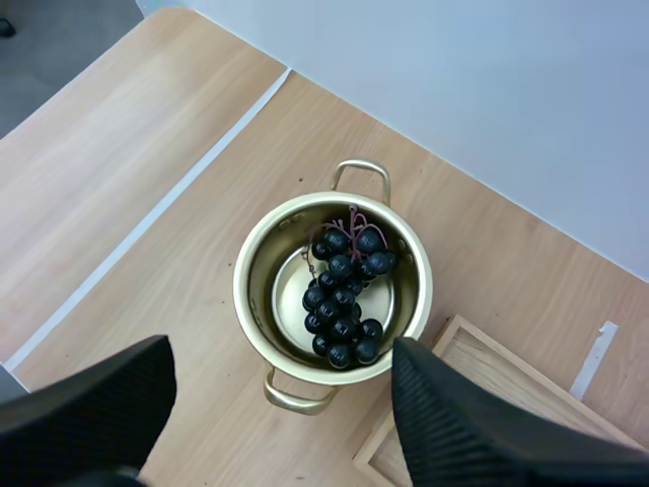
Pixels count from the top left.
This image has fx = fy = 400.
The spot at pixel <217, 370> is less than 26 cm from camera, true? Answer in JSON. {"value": false}
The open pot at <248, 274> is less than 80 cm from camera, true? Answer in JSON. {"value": true}
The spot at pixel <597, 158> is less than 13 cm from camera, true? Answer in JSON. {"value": false}
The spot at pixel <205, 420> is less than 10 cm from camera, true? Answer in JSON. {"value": false}
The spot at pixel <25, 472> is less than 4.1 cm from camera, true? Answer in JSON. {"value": false}
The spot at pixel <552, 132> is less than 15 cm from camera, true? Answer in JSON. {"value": false}
